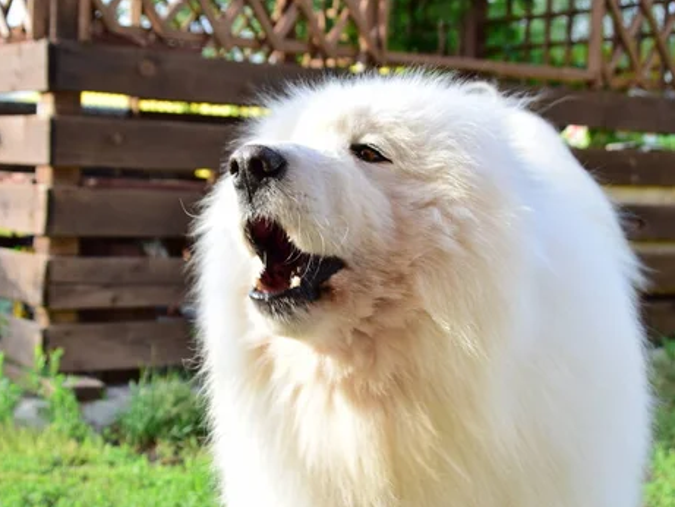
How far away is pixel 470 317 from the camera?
2.15 m

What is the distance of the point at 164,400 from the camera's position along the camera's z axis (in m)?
4.82

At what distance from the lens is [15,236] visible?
6691 millimetres

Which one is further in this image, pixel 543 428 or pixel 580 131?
pixel 580 131

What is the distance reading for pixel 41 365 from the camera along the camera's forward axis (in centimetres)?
494

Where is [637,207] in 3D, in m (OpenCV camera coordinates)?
(1.90, -0.29, 6.78)

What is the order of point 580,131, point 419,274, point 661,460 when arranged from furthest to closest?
point 580,131 → point 661,460 → point 419,274

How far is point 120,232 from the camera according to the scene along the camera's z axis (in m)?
5.14

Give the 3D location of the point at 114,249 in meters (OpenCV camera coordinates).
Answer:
(-1.10, -0.02, 5.33)

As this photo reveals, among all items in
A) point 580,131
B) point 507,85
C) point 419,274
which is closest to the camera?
point 419,274

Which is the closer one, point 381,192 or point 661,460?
point 381,192

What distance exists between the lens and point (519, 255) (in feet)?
7.10

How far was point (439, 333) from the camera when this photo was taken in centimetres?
218

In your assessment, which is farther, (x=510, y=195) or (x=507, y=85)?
(x=507, y=85)

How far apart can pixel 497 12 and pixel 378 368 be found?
6.71 m

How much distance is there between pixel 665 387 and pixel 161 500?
3211mm

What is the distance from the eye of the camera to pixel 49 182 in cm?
496

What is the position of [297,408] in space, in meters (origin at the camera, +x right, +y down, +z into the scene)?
(-0.08, 0.33, 2.29)

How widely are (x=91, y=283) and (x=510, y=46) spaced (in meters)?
4.40

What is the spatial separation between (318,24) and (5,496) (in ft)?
9.16

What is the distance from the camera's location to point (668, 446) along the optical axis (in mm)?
4985

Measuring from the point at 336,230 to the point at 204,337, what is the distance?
651mm

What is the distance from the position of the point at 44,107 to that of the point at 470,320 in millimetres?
3383
